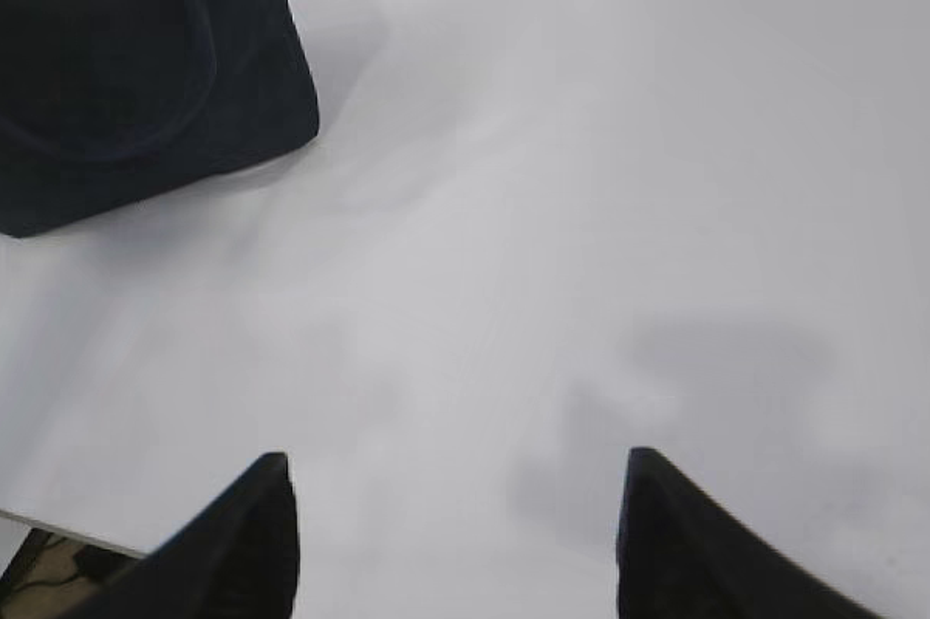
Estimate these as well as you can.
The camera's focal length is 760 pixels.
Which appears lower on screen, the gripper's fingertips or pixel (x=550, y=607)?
pixel (x=550, y=607)
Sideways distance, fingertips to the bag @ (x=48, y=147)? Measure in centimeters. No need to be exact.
22 centimeters to the left
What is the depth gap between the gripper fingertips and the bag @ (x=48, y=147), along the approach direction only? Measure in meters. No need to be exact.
0.35 meters
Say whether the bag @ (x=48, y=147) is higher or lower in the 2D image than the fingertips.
higher
